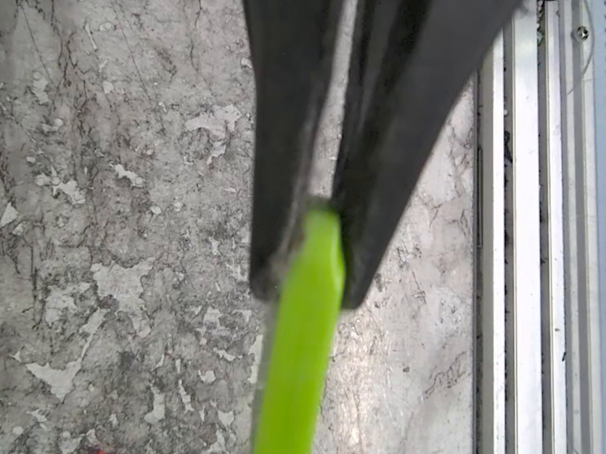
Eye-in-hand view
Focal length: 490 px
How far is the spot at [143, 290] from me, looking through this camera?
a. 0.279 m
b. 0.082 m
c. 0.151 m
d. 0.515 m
a
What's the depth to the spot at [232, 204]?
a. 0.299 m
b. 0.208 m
a
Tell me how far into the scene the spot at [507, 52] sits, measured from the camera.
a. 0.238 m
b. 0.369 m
b
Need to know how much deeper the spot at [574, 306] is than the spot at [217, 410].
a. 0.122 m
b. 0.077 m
b
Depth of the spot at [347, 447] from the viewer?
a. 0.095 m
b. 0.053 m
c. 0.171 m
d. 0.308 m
d
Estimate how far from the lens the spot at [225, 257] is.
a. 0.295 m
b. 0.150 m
a
